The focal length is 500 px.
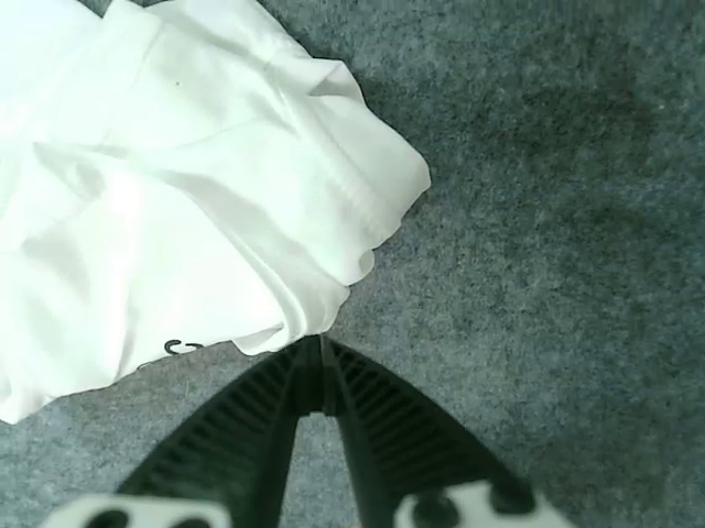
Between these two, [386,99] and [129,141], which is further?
[386,99]

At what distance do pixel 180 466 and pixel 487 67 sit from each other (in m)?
0.17

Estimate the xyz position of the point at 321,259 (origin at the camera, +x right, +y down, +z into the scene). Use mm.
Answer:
(-10, -2, 171)

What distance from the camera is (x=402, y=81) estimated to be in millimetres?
189

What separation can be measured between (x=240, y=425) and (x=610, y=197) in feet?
0.56

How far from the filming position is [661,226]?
202mm

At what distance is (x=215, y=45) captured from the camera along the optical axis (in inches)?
6.70

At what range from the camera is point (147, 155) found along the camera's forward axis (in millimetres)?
166

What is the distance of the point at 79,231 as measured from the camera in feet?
0.55

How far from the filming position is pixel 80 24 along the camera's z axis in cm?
18.0

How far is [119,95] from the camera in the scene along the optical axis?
0.16 metres

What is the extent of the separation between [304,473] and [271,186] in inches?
5.52

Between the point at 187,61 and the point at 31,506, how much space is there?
0.23 m

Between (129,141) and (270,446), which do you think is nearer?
(270,446)

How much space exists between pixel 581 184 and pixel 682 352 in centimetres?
8.9

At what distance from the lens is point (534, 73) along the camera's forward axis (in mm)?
187

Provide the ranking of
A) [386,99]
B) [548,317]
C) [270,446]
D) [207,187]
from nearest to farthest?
[270,446]
[207,187]
[386,99]
[548,317]

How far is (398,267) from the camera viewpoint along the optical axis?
208 mm

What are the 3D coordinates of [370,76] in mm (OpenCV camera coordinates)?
(7, -72, 189)

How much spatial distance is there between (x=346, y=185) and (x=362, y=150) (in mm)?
14

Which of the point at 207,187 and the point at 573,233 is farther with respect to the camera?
the point at 573,233

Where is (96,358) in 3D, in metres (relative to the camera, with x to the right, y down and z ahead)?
(-0.094, 0.034, 0.185)

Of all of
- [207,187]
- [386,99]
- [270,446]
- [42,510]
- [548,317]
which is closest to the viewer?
[270,446]
